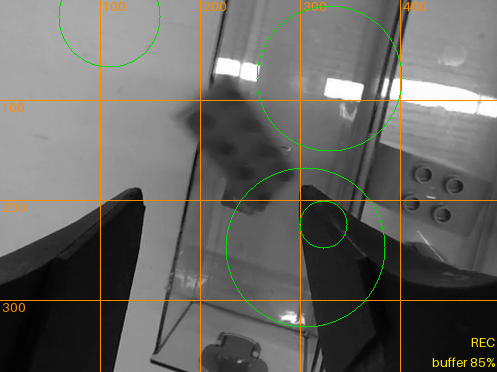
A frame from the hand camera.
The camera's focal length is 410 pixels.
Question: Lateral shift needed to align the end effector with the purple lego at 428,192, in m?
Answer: Right by 0.106 m

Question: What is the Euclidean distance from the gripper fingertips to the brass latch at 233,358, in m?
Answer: 0.120 m

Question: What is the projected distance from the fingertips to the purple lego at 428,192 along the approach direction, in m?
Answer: 0.034 m

